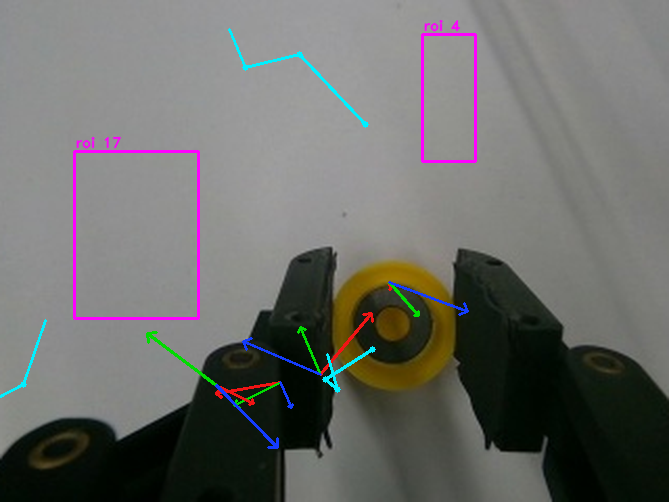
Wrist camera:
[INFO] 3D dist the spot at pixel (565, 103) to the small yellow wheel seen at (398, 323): 9.2 centimeters
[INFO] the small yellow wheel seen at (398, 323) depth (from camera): 8.7 centimeters
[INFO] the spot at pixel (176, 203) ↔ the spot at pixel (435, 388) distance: 9.0 centimeters
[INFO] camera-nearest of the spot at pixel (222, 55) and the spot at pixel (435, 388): the spot at pixel (435, 388)
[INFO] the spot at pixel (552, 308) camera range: 11.7 centimeters
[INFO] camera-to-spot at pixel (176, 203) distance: 13.6 centimeters
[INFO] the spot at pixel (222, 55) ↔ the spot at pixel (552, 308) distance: 12.5 centimeters
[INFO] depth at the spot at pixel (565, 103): 13.2 centimeters
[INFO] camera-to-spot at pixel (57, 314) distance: 13.1 centimeters
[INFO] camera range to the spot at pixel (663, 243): 11.9 centimeters
